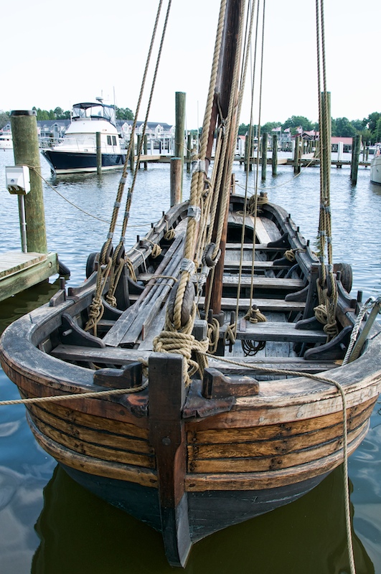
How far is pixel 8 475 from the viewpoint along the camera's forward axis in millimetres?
3508

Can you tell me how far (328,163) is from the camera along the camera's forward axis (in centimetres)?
372

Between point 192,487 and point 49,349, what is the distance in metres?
1.65

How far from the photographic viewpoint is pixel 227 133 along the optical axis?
3.30 m

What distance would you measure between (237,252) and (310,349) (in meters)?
4.15

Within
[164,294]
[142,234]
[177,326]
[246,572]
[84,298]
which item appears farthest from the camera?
[142,234]

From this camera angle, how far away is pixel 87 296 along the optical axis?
161 inches

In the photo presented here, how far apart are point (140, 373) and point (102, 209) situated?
16.6 meters

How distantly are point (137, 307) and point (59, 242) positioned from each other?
7.85m

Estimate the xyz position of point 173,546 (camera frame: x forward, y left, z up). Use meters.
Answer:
(2.48, 0.09, -1.41)

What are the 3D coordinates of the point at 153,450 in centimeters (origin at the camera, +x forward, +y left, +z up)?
(229, 18, -82)

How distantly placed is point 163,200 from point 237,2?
60.7 ft

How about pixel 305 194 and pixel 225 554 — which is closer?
pixel 225 554

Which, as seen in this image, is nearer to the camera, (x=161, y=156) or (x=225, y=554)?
(x=225, y=554)

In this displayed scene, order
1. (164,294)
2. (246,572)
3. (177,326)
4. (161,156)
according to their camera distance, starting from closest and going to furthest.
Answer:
(177,326)
(246,572)
(164,294)
(161,156)

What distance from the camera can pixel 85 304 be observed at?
13.4 ft

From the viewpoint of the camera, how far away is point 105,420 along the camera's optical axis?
2.30 metres

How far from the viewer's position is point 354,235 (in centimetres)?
1348

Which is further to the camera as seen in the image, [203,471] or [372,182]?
[372,182]

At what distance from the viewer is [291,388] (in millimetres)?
2307

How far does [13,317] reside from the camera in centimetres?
649

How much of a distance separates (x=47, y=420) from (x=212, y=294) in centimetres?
180

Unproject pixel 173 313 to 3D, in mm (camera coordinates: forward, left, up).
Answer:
(2189, 79, -126)
